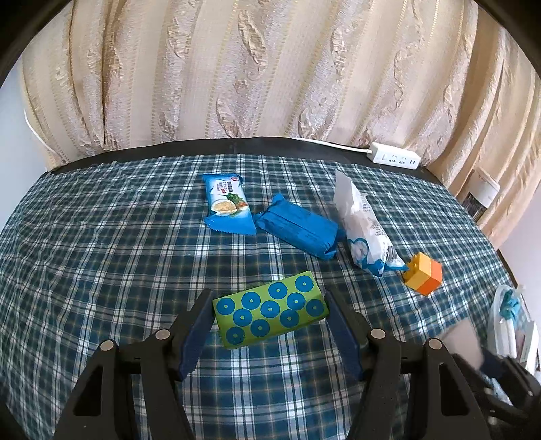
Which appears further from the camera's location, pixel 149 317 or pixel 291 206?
pixel 291 206

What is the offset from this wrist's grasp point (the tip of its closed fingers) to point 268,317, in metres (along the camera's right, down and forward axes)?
(-0.001, 0.007, -0.025)

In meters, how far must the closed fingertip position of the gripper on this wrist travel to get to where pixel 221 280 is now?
0.07

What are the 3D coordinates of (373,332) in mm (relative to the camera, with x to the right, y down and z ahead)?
(44, 41, 76)

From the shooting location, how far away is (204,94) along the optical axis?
0.31 m

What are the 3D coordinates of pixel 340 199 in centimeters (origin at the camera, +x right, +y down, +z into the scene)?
(8.6, -4.8, 24.7)

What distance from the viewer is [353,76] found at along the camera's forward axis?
30.2 cm

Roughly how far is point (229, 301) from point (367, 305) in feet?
0.48

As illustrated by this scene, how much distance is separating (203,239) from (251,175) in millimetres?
140

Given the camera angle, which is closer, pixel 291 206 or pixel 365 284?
pixel 365 284

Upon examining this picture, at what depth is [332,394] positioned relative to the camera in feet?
0.41

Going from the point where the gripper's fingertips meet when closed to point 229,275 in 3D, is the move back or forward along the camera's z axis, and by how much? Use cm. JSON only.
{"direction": "forward", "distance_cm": 6.3}

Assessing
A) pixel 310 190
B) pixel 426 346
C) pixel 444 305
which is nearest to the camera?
pixel 426 346

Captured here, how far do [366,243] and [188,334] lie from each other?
6.74 inches

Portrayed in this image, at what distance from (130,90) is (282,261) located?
0.42 m

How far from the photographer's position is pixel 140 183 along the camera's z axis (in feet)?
0.90

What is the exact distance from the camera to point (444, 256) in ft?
0.81

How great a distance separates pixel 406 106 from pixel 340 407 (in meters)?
0.57

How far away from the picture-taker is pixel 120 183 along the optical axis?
0.896 feet

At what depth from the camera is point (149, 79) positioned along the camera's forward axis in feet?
0.81

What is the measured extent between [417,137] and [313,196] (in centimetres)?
40.6

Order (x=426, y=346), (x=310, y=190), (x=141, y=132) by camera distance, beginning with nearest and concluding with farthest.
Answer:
(x=426, y=346) < (x=310, y=190) < (x=141, y=132)

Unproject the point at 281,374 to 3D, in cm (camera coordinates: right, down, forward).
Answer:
(0.7, 10.5, 13.6)

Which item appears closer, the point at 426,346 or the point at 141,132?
the point at 426,346

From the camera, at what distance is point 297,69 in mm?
289

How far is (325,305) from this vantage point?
11.2cm

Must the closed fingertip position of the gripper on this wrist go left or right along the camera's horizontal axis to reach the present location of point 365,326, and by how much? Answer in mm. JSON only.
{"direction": "right", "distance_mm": 42}
